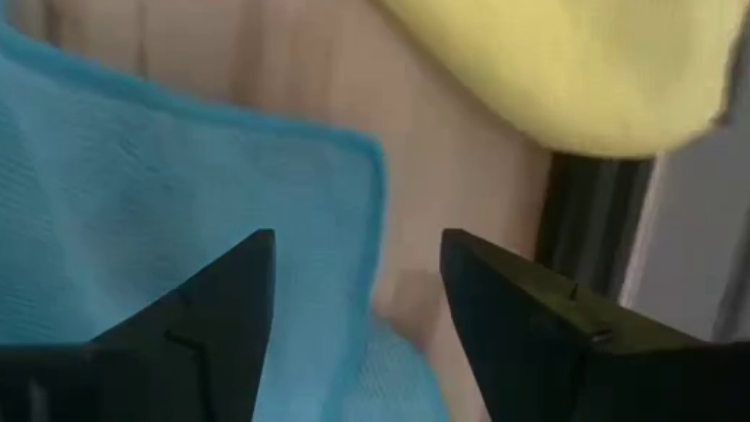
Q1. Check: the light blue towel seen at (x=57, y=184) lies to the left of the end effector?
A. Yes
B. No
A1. A. Yes

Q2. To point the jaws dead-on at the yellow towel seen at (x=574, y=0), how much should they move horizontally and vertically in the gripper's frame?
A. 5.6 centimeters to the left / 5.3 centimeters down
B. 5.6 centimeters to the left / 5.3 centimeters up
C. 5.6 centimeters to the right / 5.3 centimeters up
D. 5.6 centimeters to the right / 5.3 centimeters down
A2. C. 5.6 centimeters to the right / 5.3 centimeters up

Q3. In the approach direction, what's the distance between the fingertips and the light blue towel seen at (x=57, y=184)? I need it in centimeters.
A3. 1.7 centimeters

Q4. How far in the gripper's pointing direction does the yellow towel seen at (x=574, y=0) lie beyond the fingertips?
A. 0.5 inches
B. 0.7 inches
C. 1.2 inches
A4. C. 1.2 inches

